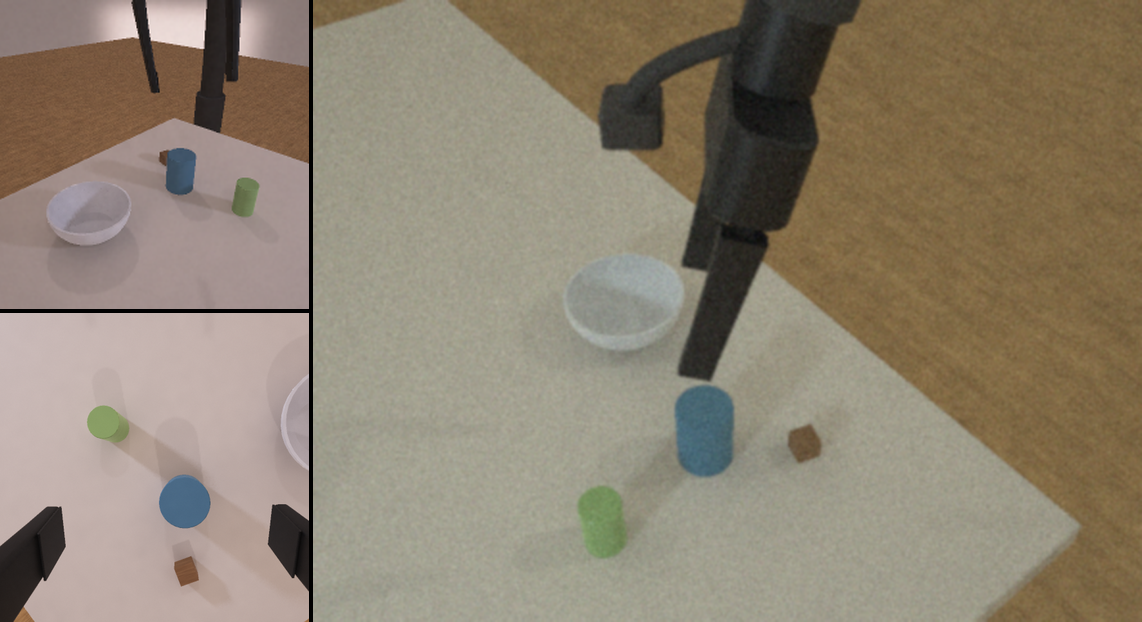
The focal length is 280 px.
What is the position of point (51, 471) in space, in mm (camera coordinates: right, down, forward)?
(-127, 5, 345)

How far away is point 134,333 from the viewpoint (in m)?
0.332

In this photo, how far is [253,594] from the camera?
0.322 meters

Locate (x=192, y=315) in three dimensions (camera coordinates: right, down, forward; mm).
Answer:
(45, -177, 325)

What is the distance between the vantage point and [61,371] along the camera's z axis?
342 mm

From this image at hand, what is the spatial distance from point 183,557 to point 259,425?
0.584 ft

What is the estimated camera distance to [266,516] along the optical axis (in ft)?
1.048

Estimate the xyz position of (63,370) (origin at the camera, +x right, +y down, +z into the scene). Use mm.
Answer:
(-111, -118, 342)

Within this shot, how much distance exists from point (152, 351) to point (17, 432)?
0.194m

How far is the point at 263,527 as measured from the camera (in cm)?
32.0

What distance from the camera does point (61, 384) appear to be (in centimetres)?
34.2

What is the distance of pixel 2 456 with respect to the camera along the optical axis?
351 millimetres

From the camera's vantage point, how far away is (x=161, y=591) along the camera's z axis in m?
0.333

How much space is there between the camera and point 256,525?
321 mm
